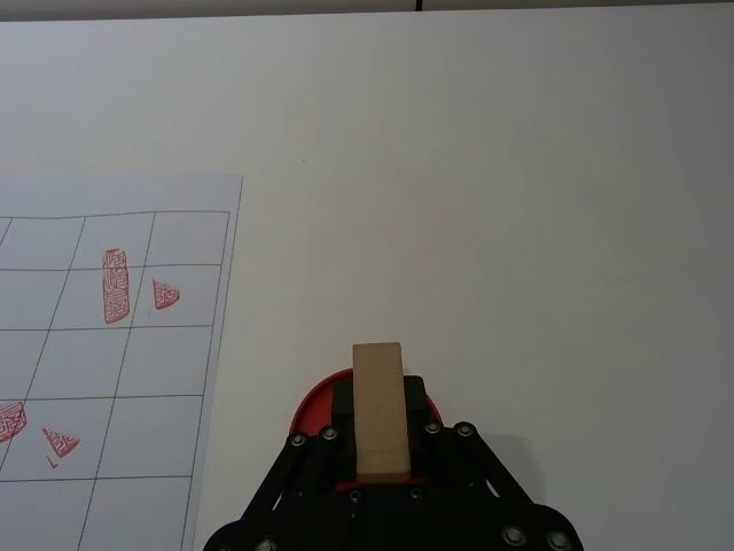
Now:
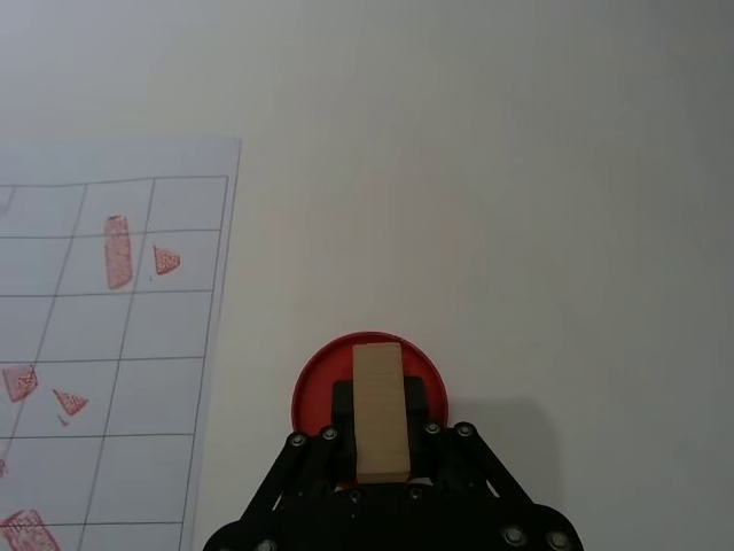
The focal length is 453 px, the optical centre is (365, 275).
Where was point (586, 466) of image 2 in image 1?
[591, 507]
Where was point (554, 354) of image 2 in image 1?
[555, 392]
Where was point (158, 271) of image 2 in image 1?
[157, 305]
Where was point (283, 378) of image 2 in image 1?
[284, 416]
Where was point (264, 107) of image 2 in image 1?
[266, 144]
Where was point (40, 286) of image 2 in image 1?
[34, 320]
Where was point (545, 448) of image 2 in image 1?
[549, 488]
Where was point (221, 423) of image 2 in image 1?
[220, 463]
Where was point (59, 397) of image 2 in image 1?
[48, 437]
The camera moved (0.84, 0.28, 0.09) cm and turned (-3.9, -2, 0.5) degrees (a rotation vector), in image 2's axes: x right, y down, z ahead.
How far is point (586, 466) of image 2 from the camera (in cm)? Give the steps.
Same point in image 1: (591, 507)
Lens distortion: small
With the camera's turn undone = (591, 507) rotated by (3.9, 2, -0.5) degrees = (605, 471)
Disparity in x = 605 - 586 = 19 px
Pixels from centre = 605 - 365 = 240 px
Depth = (focal length * move right - pixels from centre * move ahead) / disparity = (453 * 0.84 - 240 * 0.09) / 19 = (380.52 - 21.6) / 19 = 358.92 / 19 = 18.9 cm
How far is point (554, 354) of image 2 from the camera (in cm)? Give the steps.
Same point in image 1: (555, 392)
Lens distortion: small
With the camera's turn undone = (555, 392) rotated by (3.9, 2, -0.5) degrees = (572, 359)
Disparity in x = 572 - 554 = 18 px
Pixels from centre = 572 - 365 = 207 px
Depth = (focal length * move right - pixels from centre * move ahead) / disparity = (453 * 0.84 - 207 * 0.09) / 18 = (380.52 - 18.63) / 18 = 361.89 / 18 = 20.1 cm
